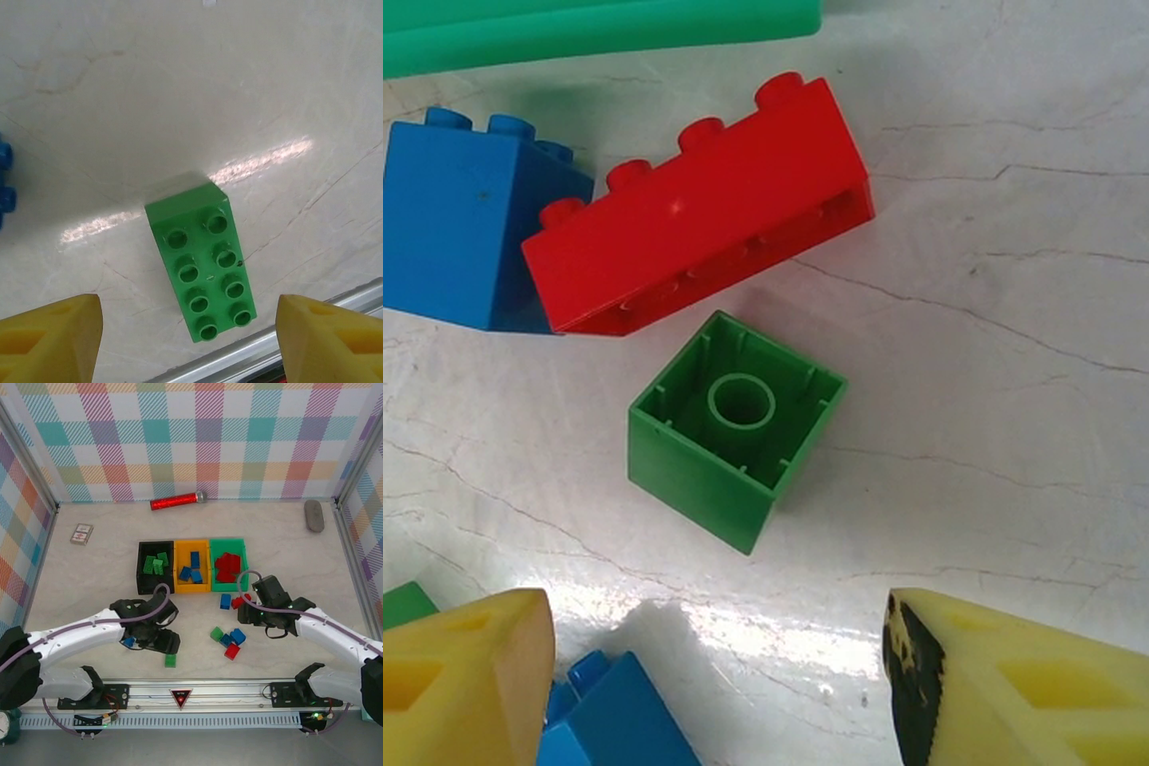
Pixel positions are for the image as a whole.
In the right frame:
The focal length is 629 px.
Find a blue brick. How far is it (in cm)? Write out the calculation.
Location: (468, 224)
Edge pixels: (466, 326), (497, 115)
Size in pixels = sqrt((497 - 466)^2 + (326 - 115)^2) = 213 px
True size: about 4.3 cm
Distance from the camera = focal length * true size / size in pixels = 629 * 4.3 / 213 = 12.7 cm
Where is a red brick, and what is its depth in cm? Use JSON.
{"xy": [699, 208], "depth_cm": 10.9}
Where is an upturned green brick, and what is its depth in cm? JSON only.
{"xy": [731, 423], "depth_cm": 11.8}
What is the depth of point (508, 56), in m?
0.123
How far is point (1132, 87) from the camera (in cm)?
11.6
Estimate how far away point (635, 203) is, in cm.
11.3
